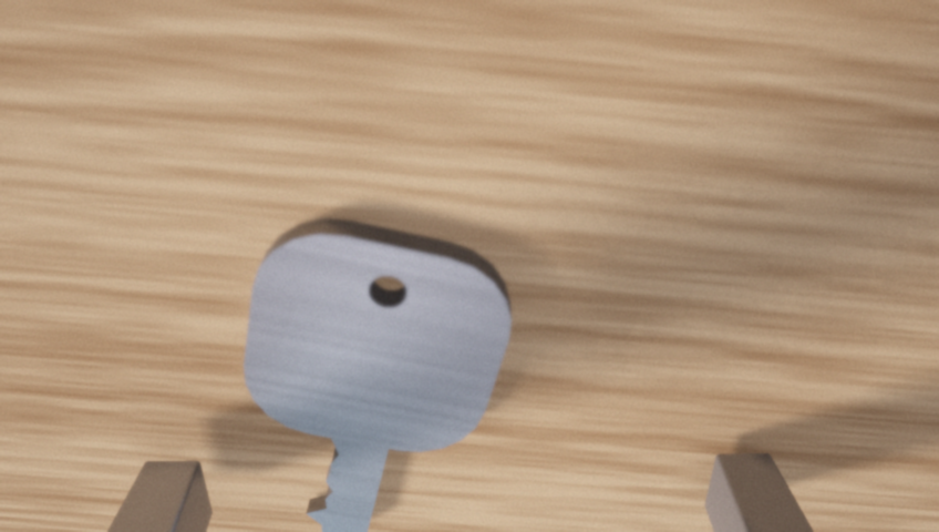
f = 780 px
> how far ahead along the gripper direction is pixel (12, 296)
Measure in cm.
0.5 cm more.
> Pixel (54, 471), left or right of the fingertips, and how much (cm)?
5.2 cm to the left, approximately.
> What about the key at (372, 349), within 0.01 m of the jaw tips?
no
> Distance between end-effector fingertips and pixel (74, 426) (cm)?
It's 4.8 cm.
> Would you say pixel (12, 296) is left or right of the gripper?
Left, no doubt.
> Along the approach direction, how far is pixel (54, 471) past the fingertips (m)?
I'd say 0.005 m.
